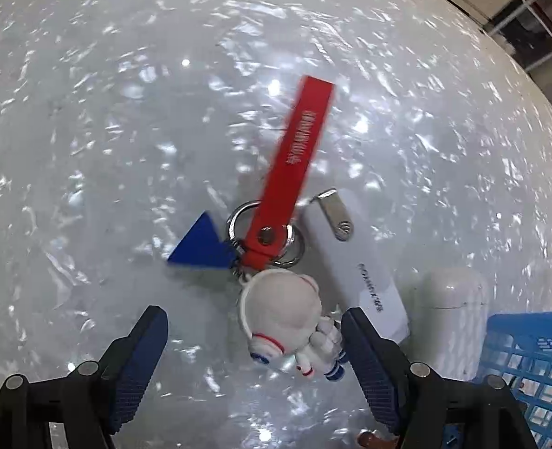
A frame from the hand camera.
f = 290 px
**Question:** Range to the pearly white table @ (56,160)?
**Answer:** It's roughly 4.6 inches from the lens.

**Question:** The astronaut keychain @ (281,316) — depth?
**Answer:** That's 4.0 inches.

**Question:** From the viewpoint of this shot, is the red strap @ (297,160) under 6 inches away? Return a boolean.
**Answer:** True

